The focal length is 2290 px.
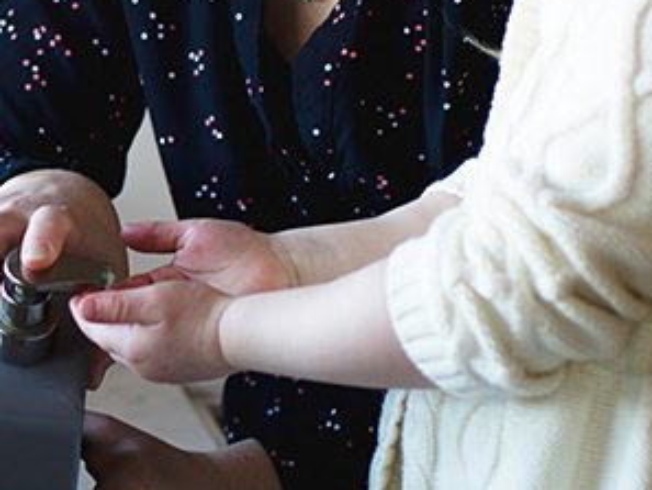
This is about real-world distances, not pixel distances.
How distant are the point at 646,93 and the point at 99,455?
1.39 feet

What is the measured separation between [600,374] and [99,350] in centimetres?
23

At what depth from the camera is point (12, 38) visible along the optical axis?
131 cm

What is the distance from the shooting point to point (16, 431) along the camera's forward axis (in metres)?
0.99

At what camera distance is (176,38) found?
1.27 metres

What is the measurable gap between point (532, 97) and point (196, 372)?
0.19m

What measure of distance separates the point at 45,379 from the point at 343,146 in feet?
0.89

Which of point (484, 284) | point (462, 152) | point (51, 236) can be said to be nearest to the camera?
point (484, 284)

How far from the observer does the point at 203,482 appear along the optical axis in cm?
119

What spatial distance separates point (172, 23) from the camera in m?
1.27

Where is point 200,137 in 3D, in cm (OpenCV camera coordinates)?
(-7, -6, 127)

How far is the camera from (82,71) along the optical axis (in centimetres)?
131

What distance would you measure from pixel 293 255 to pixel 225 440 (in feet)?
1.31

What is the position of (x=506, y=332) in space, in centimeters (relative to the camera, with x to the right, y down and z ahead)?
(7, 3, 87)

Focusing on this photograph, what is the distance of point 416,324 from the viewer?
0.88m

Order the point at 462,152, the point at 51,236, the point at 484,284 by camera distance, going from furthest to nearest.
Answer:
the point at 462,152
the point at 51,236
the point at 484,284

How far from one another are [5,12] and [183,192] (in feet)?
0.50

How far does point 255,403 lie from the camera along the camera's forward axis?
1295mm

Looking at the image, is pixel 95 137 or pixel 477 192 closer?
pixel 477 192

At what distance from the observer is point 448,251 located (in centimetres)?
88

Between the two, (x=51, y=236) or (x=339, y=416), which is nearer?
(x=51, y=236)

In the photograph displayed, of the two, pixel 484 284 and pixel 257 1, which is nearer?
pixel 484 284

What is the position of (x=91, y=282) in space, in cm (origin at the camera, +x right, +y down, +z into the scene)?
(-10, 2, 100)
